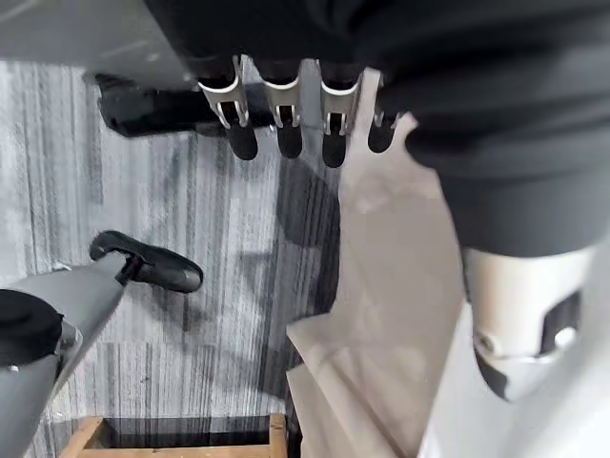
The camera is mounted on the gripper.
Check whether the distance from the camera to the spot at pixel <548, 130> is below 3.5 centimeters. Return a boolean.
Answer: False
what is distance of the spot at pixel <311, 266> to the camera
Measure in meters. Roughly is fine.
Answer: Depth: 0.69 meters.
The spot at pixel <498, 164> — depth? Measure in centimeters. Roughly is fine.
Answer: 5 centimeters, roughly.
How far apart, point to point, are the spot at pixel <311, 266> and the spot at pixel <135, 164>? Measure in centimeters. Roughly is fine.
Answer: 42 centimeters or so.
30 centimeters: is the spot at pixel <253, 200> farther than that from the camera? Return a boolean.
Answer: True
